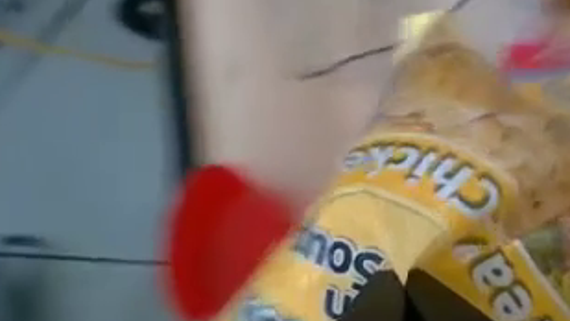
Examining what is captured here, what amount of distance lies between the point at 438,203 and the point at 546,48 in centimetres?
16.0

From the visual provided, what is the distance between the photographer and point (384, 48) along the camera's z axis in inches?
16.06

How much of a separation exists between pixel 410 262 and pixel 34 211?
2905 mm

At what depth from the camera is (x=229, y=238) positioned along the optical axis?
1.511ft

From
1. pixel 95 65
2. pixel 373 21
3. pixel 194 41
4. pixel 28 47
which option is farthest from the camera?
pixel 28 47

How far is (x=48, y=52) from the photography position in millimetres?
3046

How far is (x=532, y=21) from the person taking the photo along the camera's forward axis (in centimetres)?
32.7

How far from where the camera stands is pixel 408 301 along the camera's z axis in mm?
90

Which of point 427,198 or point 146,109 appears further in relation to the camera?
point 146,109

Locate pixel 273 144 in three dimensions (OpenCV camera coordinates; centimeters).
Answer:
(-0.8, -1.2, 47.0)

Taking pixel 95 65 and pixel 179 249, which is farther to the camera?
pixel 95 65

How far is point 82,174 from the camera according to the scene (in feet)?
8.275

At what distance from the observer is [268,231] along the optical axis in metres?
0.431

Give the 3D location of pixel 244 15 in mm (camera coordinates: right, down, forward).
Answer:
(-35, -127, 538)

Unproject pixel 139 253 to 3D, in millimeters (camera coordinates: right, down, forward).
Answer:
(-494, 321, 2087)

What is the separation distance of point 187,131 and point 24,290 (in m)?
2.456

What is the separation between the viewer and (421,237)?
4.34 inches

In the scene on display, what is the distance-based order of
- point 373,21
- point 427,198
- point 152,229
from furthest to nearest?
point 152,229, point 373,21, point 427,198

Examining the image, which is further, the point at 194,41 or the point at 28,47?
the point at 28,47

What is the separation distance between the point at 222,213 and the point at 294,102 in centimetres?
10.1

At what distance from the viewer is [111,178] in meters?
2.336

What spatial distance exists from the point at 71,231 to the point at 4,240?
2.177 ft
